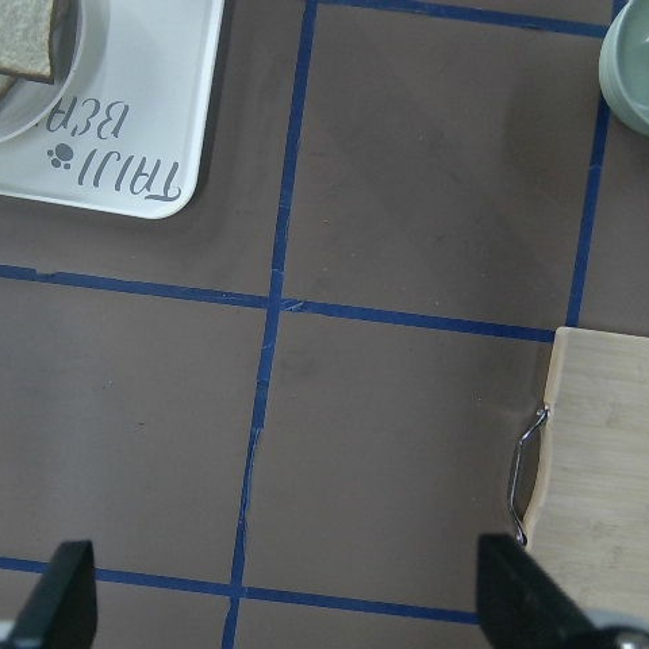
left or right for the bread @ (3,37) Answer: left
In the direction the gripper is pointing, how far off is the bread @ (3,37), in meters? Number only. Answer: 0.305
